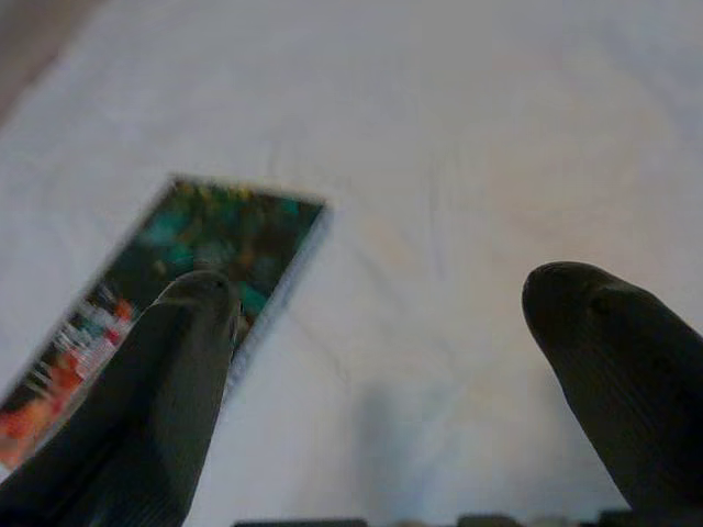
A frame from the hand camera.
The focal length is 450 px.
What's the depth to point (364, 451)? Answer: Around 7.2 inches
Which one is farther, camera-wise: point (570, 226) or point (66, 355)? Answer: Point (66, 355)
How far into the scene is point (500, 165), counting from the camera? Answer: Around 9.7 inches
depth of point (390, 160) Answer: Around 10.9 inches
